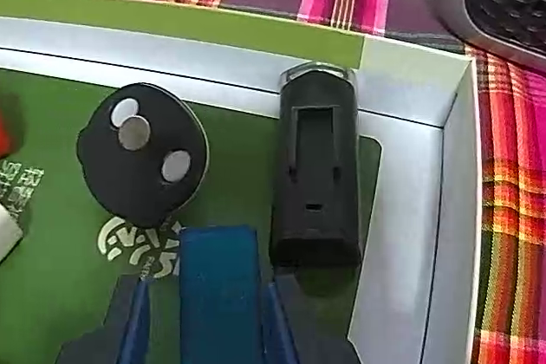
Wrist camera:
- Were this image turned on its side clockwise, would the blue block at (220,323) be shown above or below the black block at (315,176)?
= above
- To push the black disc off the farther of the photo's left and right edges, which side of it do I poke, right or left?
= left
- Put a dot at the midpoint of the black disc and the black block at (315,176): is the black block at (315,176) to the dot's left or right?
= right
- Suppose the picture is drawn on a screen starting at its top row. Which shows up first, the blue block at (220,323) or the black disc?
= the black disc
